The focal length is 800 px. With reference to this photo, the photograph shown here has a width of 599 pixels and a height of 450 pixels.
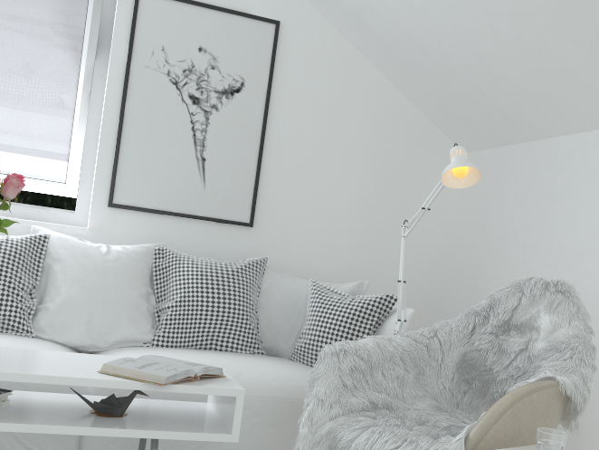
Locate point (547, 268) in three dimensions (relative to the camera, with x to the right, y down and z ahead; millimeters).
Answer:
(1118, 194, 3539)

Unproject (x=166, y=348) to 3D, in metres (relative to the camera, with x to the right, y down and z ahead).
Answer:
(-0.57, 0.53, 3.45)

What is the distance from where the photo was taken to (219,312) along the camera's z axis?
3530 mm

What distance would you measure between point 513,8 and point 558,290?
1136 millimetres

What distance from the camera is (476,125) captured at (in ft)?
13.5

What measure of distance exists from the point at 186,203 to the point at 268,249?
48cm

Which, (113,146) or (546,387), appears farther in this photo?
(113,146)

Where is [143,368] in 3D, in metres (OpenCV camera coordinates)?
(-0.45, 0.42, 2.36)

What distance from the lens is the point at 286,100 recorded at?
4.25 m

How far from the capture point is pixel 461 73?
3.76 m

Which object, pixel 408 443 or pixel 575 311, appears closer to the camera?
pixel 408 443

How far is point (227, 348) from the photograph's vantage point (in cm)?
354

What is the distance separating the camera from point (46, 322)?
3.36m

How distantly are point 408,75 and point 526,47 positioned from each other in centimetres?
103

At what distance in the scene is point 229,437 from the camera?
2.37 metres

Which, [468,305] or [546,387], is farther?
[468,305]

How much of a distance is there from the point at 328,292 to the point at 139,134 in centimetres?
126

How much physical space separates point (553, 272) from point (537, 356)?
3.58 ft

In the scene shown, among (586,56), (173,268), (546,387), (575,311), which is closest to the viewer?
(546,387)

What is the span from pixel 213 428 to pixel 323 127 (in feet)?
7.31

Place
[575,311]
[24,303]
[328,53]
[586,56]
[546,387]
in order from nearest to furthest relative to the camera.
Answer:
[546,387]
[575,311]
[586,56]
[24,303]
[328,53]

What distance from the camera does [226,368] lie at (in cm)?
320

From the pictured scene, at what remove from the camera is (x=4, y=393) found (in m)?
2.41
